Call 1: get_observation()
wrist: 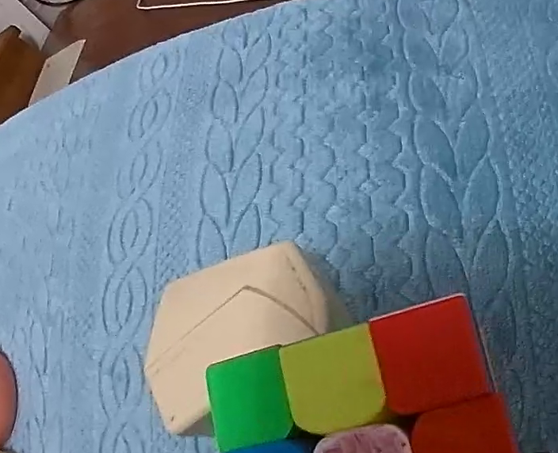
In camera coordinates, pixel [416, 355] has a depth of 8 cm.
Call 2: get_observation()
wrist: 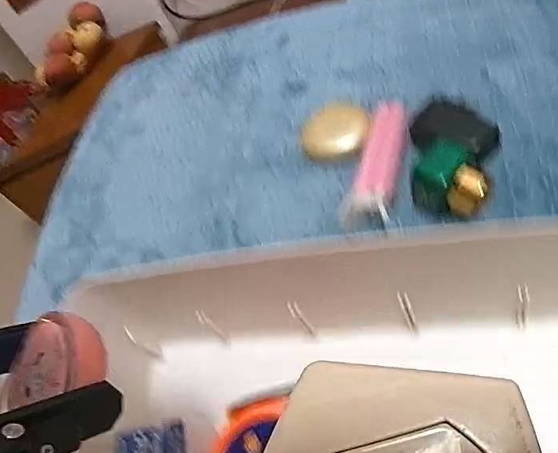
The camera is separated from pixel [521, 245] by 18 cm.
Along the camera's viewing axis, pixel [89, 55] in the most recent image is 112 cm out.
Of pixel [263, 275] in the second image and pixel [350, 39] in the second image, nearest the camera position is pixel [263, 275] in the second image.
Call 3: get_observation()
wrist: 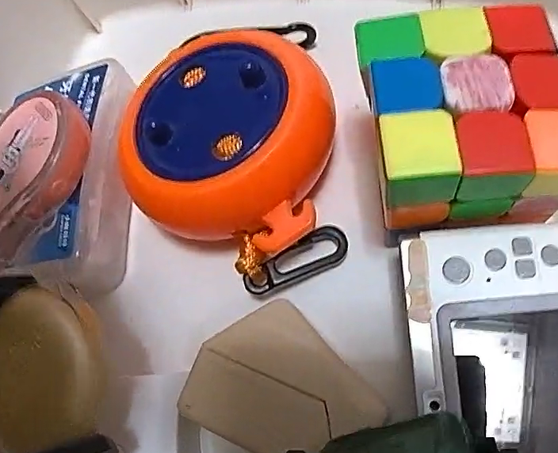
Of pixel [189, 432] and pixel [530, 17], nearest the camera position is pixel [530, 17].
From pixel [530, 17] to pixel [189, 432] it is 16 cm.
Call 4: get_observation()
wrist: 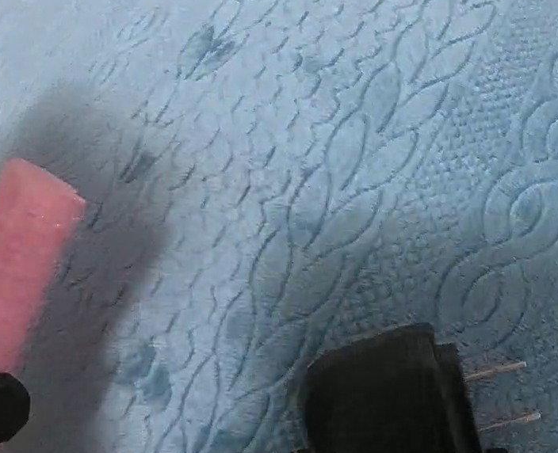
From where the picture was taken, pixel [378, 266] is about 13 cm away.
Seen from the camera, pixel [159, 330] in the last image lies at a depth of 14 cm.
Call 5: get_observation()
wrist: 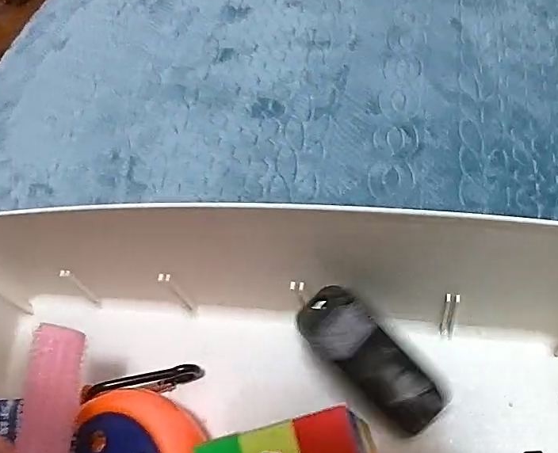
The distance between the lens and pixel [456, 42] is 29 cm.
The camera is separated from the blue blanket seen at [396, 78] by 28 cm.
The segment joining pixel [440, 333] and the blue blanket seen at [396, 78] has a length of 16 cm.
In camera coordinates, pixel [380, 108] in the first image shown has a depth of 16 cm.
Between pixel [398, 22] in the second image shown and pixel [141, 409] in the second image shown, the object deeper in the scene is pixel [398, 22] in the second image shown.
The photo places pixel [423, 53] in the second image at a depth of 39 cm.
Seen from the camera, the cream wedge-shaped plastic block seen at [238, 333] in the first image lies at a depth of 13 cm.
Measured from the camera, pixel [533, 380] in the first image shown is 11 cm away.
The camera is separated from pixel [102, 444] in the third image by 12 cm.
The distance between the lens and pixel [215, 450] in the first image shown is 14 cm.
